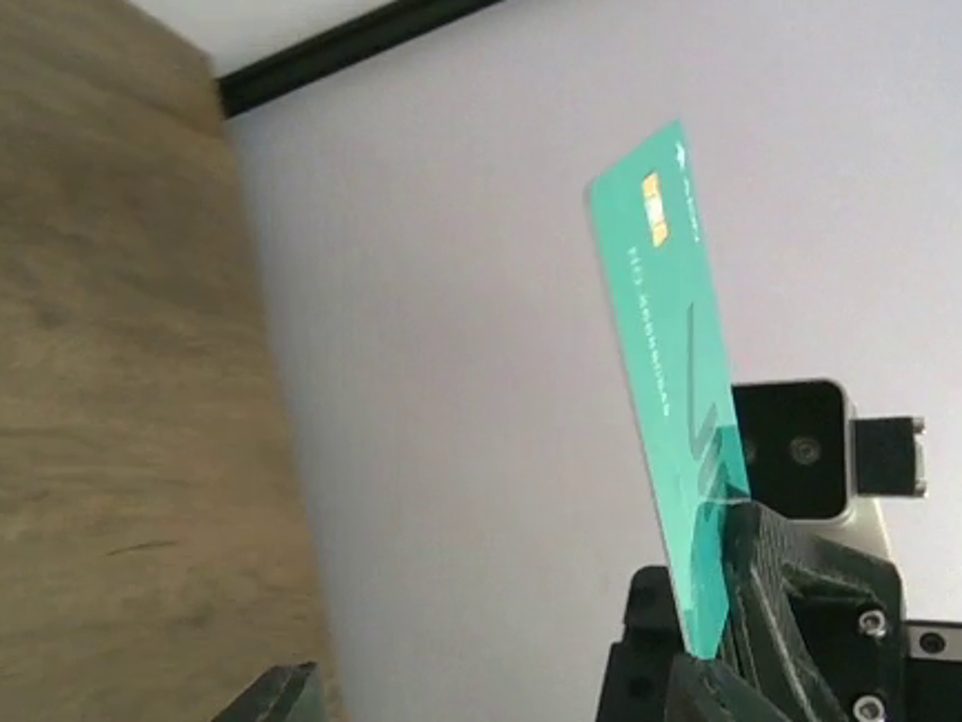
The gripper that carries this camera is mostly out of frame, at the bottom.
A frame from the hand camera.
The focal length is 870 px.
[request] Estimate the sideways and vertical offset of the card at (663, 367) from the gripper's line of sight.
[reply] right by 0.026 meters, up by 0.019 meters
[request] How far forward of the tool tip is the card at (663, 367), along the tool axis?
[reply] about 0.053 meters
